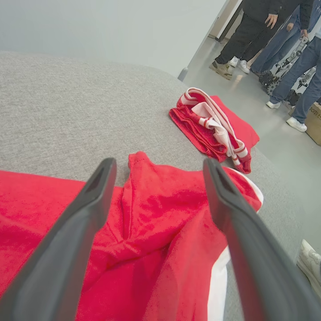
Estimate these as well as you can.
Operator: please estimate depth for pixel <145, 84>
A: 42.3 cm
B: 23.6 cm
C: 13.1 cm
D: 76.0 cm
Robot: A
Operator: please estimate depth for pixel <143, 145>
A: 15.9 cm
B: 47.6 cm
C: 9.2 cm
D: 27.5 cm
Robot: D
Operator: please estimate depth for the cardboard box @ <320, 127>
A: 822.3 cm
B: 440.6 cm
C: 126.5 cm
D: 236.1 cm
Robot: D
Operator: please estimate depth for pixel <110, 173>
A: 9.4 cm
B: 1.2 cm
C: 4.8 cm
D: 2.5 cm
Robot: A
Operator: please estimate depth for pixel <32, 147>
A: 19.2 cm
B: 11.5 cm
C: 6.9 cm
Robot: A
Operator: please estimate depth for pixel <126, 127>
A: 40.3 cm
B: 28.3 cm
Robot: B
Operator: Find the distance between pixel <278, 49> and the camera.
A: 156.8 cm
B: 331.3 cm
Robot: B
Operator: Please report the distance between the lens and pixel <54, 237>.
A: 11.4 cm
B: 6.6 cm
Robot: B
